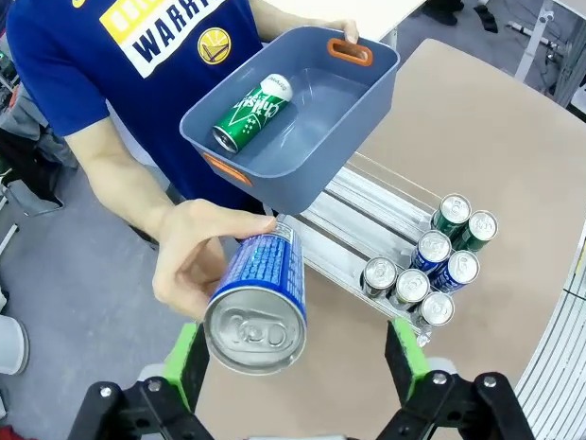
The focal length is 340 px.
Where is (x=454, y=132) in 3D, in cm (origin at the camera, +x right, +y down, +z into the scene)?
(37.4, -20.3, 71.5)

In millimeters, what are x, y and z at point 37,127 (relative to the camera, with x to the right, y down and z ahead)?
(-1568, -566, 1614)

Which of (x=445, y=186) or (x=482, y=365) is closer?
(x=482, y=365)

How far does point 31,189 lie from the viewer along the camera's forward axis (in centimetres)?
171.8

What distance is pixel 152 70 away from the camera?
1.489ft

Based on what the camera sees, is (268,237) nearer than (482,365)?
Yes

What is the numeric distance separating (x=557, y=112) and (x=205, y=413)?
1119mm

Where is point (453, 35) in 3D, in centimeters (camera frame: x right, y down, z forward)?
(116.7, -135.0, 204.4)

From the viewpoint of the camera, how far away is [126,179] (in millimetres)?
393

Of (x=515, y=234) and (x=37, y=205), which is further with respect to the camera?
(x=37, y=205)

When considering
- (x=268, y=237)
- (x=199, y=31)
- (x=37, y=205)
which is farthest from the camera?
(x=37, y=205)

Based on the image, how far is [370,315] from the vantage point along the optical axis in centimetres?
60.4

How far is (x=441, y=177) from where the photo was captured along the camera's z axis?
679 mm

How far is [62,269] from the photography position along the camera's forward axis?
5.906ft

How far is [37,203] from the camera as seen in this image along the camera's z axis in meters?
1.93

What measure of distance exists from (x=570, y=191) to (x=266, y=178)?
72.2cm

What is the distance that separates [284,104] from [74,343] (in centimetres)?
188.5

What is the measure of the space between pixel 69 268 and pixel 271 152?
1.92 meters

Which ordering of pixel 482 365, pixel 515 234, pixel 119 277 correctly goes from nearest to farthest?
1. pixel 482 365
2. pixel 515 234
3. pixel 119 277

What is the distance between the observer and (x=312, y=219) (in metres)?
0.69

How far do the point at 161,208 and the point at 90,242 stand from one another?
1869 mm

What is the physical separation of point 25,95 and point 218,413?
2.02 m

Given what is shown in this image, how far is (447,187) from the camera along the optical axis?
668mm
